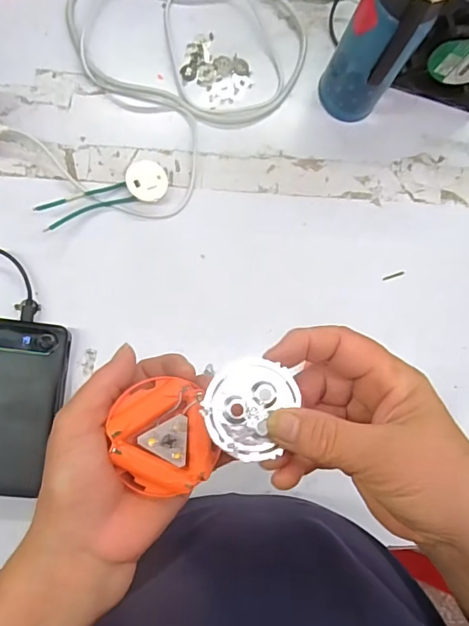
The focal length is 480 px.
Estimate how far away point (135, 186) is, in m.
0.446
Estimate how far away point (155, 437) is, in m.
0.251
